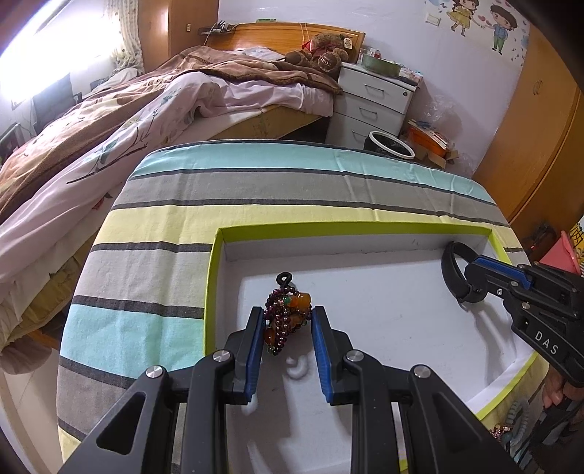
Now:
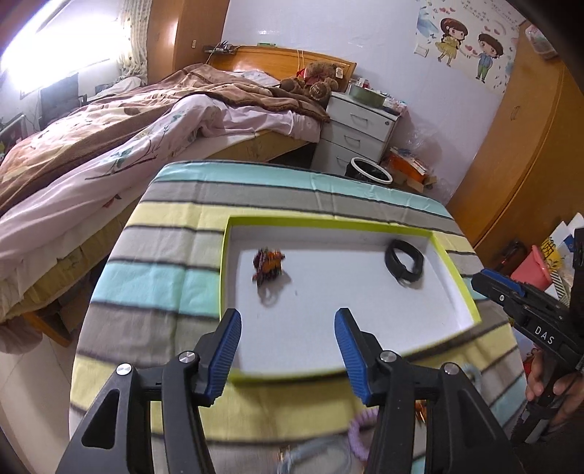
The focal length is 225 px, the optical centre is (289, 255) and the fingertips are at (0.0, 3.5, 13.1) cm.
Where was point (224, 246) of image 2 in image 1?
[210, 275]
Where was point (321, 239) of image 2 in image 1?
[362, 249]
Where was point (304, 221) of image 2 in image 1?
[335, 225]
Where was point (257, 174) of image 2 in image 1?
[264, 154]
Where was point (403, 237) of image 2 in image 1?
[460, 237]
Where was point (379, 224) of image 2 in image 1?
[430, 220]
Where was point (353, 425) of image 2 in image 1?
out of view
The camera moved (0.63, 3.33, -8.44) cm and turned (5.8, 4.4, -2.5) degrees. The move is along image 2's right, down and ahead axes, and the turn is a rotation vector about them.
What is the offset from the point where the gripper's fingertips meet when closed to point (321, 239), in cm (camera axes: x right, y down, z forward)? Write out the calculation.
In image 1: (362, 249)
Lens distortion: small
With the camera's turn undone = (362, 249) rotated by (-5.8, -4.4, 2.5) degrees = (343, 274)
Parallax in y = 274 - 239 = 35 px
Pixels from centre = 274 - 255 = 19 px
Depth = (focal length × move down - pixels from centre × move ahead) / parallax = (225 × 3.33 - 19 × (-8.44)) / 35 = (749.25 - (-160.36)) / 35 = 909.61 / 35 = 26.0 cm
Right of the camera = (x - centre x) × depth / focal length = (321 - 289) × 26.0 / 225 = 3.7 cm
Down from the camera = (y - centre y) × depth / focal length = (239 - 255) × 26.0 / 225 = -1.8 cm
From the fingertips = (right, down, depth) - fingertips = (3.7, -1.8, 26.0) - (0.0, 3.5, 13.1) = (3.7, -5.3, 12.9) cm
Would the fingertips close on that exact spot? no
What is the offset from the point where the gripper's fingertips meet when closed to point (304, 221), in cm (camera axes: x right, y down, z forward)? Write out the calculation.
In image 1: (335, 225)
Lens distortion: small
With the camera's turn undone = (335, 225) rotated by (-5.8, -4.4, 2.5) degrees = (318, 250)
Parallax in y = 250 - 221 = 29 px
Pixels from centre = 250 - 255 = -5 px
Depth = (focal length × move down - pixels from centre × move ahead) / parallax = (225 × 3.33 - (-5) × (-8.44)) / 29 = (749.25 - 42.2) / 29 = 707.05 / 29 = 24.4 cm
Right of the camera = (x - centre x) × depth / focal length = (304 - 289) × 24.4 / 225 = 1.6 cm
Down from the camera = (y - centre y) × depth / focal length = (221 - 255) × 24.4 / 225 = -3.7 cm
From the fingertips = (right, down, depth) - fingertips = (1.6, -3.7, 24.4) - (0.0, 3.5, 13.1) = (1.6, -7.2, 11.3) cm
Would the fingertips close on that exact spot? no
